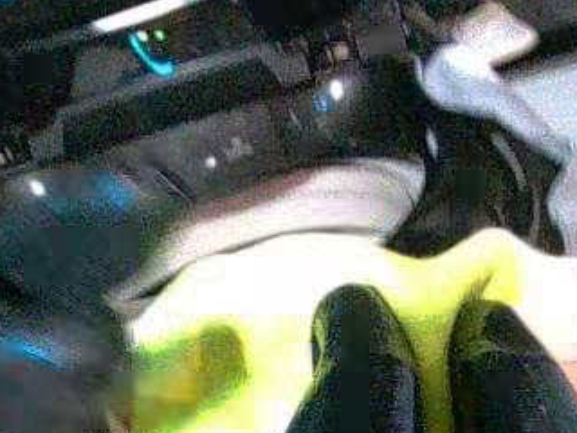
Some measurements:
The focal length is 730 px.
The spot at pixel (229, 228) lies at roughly 697 mm from the camera.
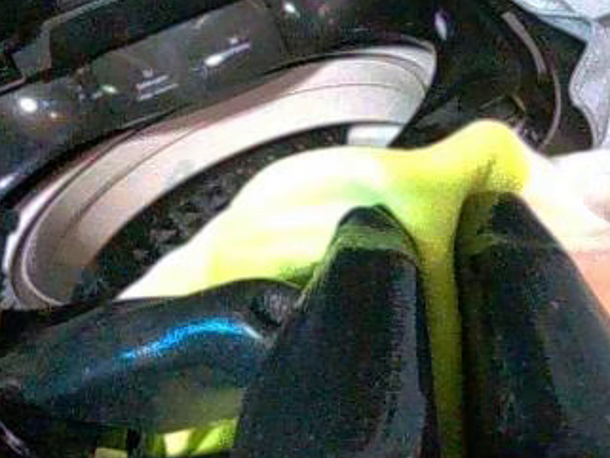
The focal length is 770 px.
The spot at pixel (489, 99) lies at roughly 402 mm from the camera.
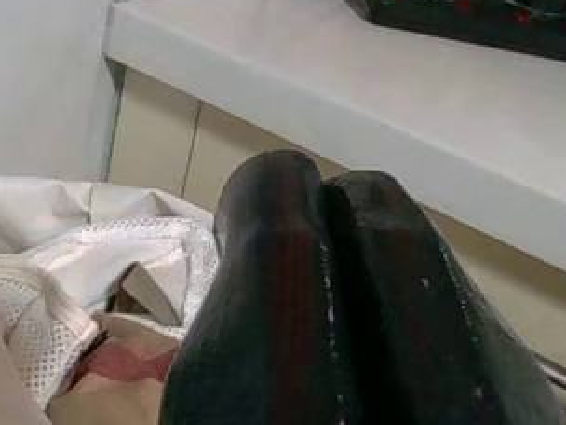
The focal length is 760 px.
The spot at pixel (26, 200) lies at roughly 360 mm from the camera.
